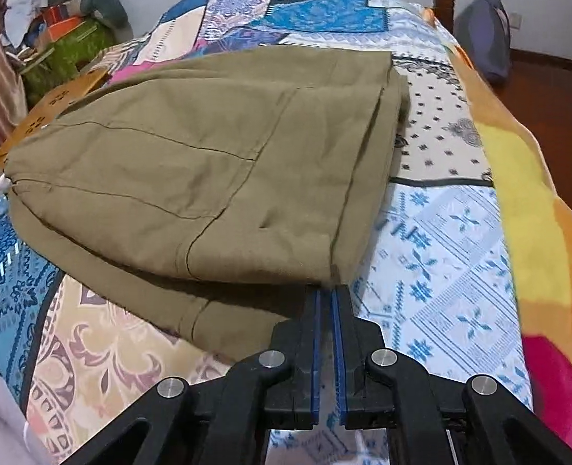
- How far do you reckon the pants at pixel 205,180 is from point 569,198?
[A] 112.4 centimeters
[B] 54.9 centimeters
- A
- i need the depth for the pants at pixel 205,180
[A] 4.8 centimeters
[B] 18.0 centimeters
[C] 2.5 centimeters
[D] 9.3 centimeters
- B
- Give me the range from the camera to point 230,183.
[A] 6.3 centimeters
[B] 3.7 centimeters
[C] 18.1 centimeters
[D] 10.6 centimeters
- C
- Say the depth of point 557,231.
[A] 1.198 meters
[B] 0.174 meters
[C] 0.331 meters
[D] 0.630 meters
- B
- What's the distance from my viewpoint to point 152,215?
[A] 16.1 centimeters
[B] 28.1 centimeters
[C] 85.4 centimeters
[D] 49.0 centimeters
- A
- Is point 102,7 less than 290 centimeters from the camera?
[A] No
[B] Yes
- B
